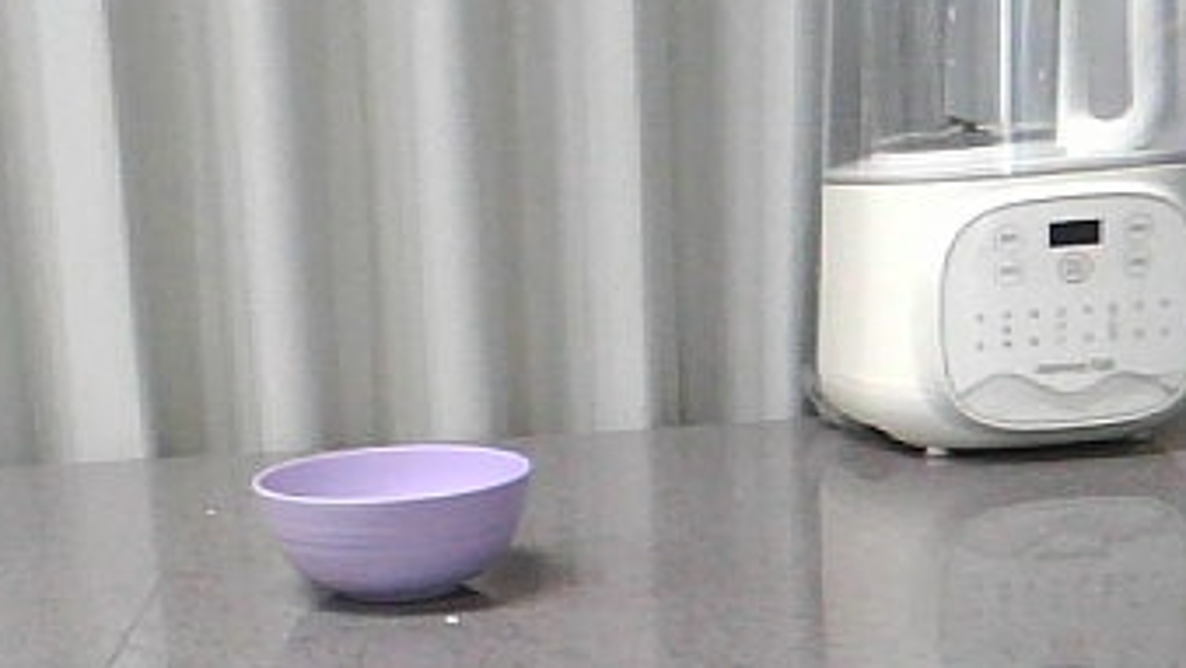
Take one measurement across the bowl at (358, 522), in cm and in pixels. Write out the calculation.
Real size ~ 11.4 cm
Edges: (267, 522), (516, 522)
Size in pixels = 516 - 267 = 249 px
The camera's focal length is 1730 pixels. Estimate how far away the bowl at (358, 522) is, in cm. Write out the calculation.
Distance = focal length * real size / size in pixels = 1730 * 11.4 / 249 = 79.2 cm
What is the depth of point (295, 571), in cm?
88.5
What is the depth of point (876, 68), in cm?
111.0
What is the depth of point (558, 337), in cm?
124.4
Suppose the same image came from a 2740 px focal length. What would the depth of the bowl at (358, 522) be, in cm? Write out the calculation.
Distance = focal length * real size / size in pixels = 2740 * 11.4 / 249 = 125.4 cm
